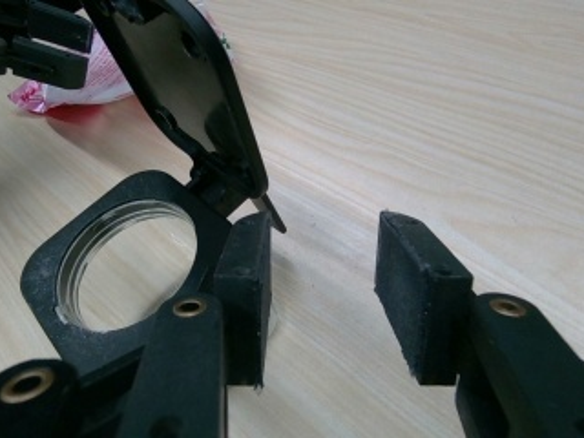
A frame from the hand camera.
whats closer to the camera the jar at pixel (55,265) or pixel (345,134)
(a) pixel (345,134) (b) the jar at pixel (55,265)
b
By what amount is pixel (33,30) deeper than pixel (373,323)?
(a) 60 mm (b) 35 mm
a
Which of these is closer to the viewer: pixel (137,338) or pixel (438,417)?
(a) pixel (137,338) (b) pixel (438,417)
a
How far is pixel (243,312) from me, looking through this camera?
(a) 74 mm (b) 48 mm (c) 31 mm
a
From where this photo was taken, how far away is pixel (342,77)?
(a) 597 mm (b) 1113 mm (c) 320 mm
c
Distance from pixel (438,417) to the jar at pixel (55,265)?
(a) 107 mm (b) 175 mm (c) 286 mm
b
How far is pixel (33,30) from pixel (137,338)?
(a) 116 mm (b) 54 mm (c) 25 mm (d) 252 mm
d
